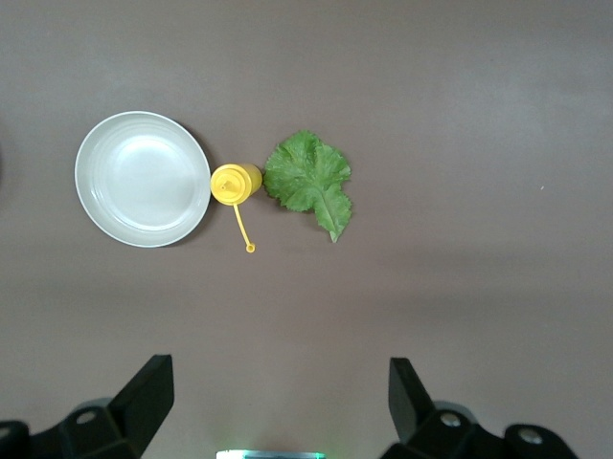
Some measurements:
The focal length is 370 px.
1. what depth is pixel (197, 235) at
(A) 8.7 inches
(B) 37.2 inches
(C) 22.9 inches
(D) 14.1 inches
C
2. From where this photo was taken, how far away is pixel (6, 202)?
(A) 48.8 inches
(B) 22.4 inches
B
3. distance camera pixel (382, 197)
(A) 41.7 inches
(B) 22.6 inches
B
